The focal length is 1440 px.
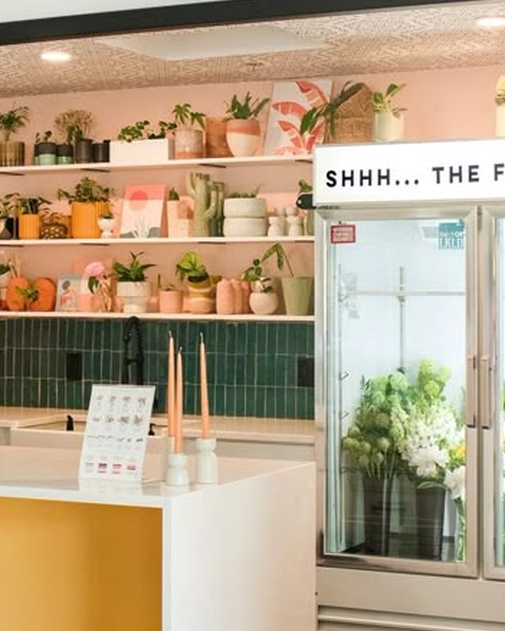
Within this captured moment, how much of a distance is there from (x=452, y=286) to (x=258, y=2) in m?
1.52

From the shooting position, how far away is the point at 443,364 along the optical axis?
20.9ft

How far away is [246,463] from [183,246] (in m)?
2.85

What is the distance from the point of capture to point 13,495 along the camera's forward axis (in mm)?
4778

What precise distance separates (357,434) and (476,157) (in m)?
1.38

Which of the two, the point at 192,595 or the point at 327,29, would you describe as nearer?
the point at 192,595

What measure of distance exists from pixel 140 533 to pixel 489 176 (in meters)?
2.21

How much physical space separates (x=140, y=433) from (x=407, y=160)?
2042 millimetres

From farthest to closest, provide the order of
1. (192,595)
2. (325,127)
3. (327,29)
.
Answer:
(325,127)
(327,29)
(192,595)

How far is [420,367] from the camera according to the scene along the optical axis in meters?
6.43

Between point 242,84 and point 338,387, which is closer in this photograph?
point 338,387

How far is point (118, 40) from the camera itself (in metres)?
6.51

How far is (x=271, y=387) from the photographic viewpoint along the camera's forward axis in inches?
307

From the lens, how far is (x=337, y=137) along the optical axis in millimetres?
7346

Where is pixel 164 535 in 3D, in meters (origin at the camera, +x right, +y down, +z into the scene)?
(-0.27, 0.68, 4.55)

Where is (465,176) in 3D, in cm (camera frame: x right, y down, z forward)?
(91, -60, 615)

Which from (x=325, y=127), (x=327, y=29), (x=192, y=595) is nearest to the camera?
(x=192, y=595)

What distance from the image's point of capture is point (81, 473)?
4933mm

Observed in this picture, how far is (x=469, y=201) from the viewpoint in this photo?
6157mm

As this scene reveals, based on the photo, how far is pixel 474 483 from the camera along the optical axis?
620 centimetres

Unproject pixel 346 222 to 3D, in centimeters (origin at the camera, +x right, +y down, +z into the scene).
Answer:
(42, -42, 646)

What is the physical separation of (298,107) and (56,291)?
1845 mm
